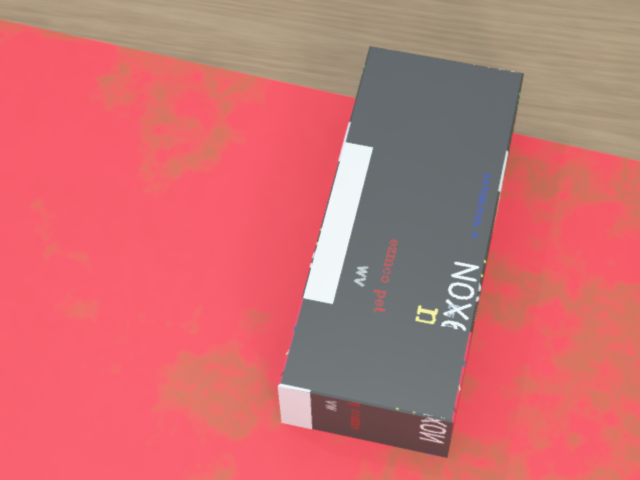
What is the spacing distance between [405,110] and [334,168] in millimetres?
49

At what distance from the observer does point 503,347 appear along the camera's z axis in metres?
0.590

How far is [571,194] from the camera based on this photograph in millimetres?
626

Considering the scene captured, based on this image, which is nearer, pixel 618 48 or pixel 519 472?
pixel 519 472

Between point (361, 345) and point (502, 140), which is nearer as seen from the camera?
point (361, 345)

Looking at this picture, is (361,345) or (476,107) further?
(476,107)

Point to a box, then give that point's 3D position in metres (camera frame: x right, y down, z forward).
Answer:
(402, 253), at (0.033, 0.005, 0.569)

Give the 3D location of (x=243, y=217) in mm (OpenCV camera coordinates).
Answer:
(-33, -10, 623)

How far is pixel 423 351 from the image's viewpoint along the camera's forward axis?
54.8 centimetres

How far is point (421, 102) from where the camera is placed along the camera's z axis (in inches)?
23.82

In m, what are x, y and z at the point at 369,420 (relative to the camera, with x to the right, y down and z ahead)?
(0.019, 0.070, 0.551)

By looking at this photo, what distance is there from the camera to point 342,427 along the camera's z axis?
564 millimetres

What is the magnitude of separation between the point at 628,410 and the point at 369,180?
0.140m

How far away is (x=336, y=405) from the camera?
54.6 cm

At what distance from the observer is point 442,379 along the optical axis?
0.542 metres

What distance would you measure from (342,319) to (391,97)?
107 millimetres

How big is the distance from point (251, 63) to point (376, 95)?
84mm

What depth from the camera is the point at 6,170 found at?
637mm
